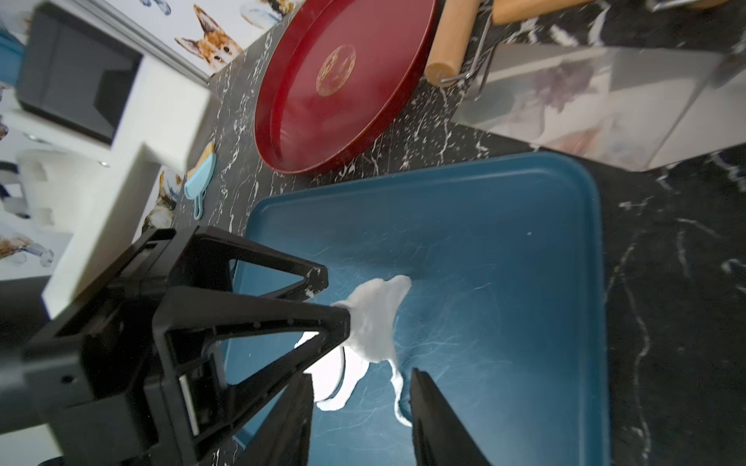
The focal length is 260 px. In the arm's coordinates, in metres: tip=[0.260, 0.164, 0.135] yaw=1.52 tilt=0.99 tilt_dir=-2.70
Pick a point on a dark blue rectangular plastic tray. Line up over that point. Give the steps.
Dark blue rectangular plastic tray: at (488, 228)
Spot straight below the gripper: (457, 365)
Error right in the picture ~ 0.034 m
Error up in the picture ~ 0.086 m
Picture right, in the arm's axes = (cos(yaw), sin(yaw)) = (cos(1.52), sin(1.52)) = (0.051, 0.999)
Picture up, in the arm's axes = (-sin(yaw), cos(yaw)) = (-0.999, 0.051)
Move = error right * picture right + error up * picture up = 0.034 * (0.051, 0.999) + 0.086 * (-0.999, 0.051) = (-0.084, 0.038) m
Target = tip + move = (0.260, 0.164) + (-0.084, 0.038) = (0.176, 0.202) m
Distance to move = sqrt((-0.084)**2 + 0.038**2) = 0.092 m
Lined up before the move (within 0.02 m)? 0.092 >= 0.02, so no
